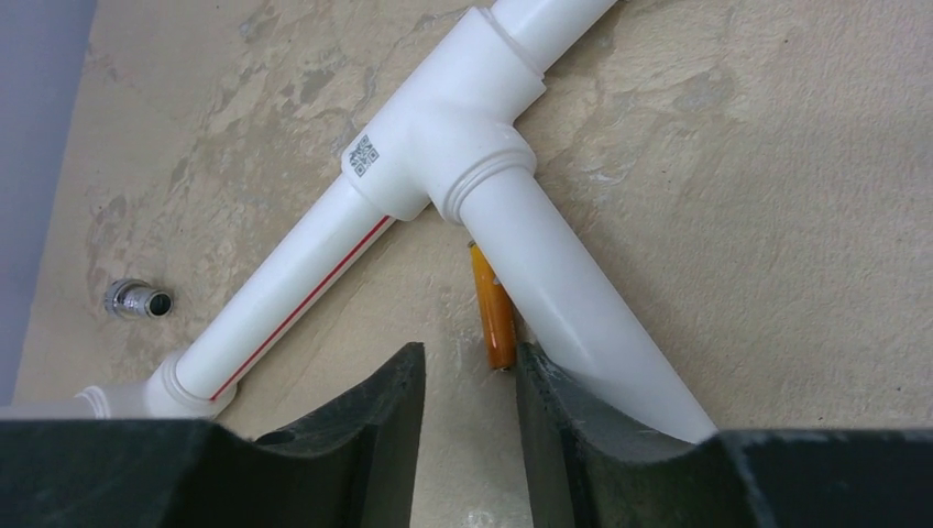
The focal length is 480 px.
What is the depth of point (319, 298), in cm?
20.5
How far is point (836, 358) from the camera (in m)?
0.114
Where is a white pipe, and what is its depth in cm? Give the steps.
Pixel: (594, 340)
Endpoints: (543, 347), (616, 294)
Size in the image = √((616 - 543)² + (347 - 294)²) = 90 px
True size ≈ 2.4 cm
Distance from the camera = focal length · true size / size in the image = 480 · 2.4 / 90 = 12.8 cm
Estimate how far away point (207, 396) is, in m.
0.204
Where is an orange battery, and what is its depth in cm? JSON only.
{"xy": [494, 299], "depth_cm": 15.1}
